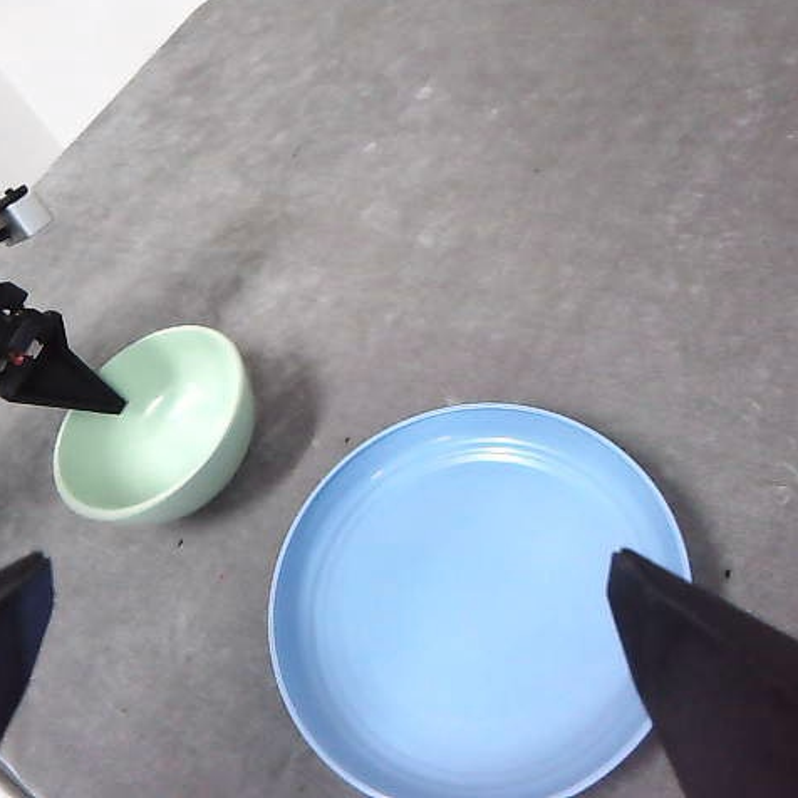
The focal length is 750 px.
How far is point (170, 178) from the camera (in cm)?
72.1
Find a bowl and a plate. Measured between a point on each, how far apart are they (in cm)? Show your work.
Bowl: at (155, 461), depth: about 49.9 cm
Plate: at (448, 663), depth: about 35.6 cm
Difference across the image: about 19.0 cm
Depth difference = 49.9 - 35.6 = 14.3 cm
Total distance = sqrt(difference across the image^2 + depth difference^2) = sqrt(19.0^2 + 14.3^2) = 23.8 cm
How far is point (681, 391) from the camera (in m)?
0.392
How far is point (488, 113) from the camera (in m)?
0.586
